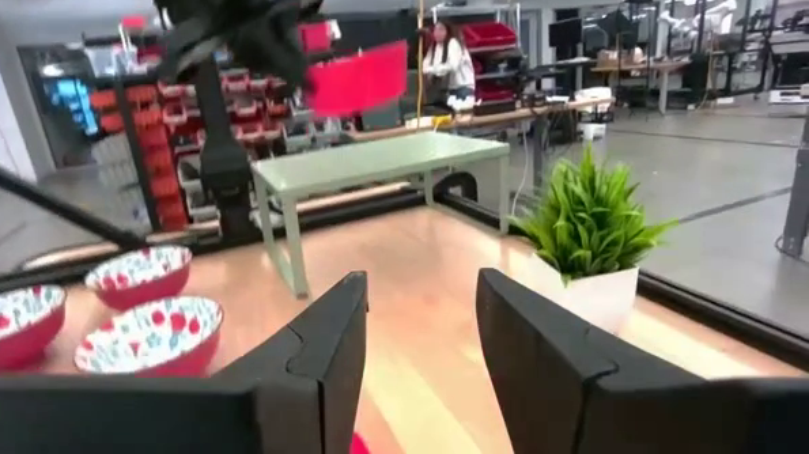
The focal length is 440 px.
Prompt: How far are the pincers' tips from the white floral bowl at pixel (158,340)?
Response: 0.399 meters

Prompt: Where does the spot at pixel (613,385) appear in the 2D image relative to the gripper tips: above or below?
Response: below

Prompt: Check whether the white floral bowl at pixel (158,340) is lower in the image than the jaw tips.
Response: yes

